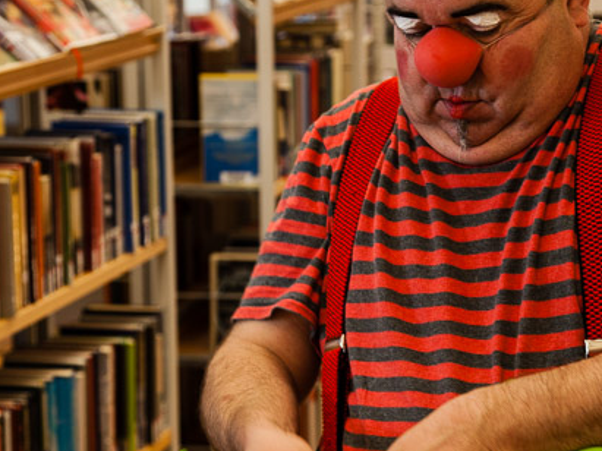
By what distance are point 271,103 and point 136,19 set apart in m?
0.56

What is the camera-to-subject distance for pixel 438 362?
1341 millimetres

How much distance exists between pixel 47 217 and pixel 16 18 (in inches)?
13.1

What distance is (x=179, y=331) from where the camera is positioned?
3.72 metres

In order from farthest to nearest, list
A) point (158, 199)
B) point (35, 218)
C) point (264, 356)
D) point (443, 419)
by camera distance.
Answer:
point (158, 199)
point (35, 218)
point (264, 356)
point (443, 419)

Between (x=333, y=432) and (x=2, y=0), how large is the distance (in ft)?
4.29

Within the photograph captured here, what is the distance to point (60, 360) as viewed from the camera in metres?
2.80

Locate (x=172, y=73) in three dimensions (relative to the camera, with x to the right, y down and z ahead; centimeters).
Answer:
(-29, -34, 353)

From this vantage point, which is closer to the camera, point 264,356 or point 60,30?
point 264,356

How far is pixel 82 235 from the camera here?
276 centimetres

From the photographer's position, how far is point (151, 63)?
3184 millimetres

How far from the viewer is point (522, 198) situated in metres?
1.32

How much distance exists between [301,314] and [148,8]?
5.46 feet

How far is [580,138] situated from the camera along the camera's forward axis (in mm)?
1304

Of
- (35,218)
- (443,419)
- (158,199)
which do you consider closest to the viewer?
(443,419)

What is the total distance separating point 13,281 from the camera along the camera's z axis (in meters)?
2.45

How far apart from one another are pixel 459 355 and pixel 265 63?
207cm

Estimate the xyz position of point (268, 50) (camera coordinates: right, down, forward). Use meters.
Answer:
(-0.07, -0.38, 3.34)

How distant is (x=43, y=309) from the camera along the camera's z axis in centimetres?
255

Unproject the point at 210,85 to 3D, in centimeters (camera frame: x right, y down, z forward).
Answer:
(-20, -31, 344)

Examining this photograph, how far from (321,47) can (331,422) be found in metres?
2.69

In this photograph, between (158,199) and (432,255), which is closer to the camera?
(432,255)

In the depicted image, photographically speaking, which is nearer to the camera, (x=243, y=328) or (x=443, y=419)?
(x=443, y=419)
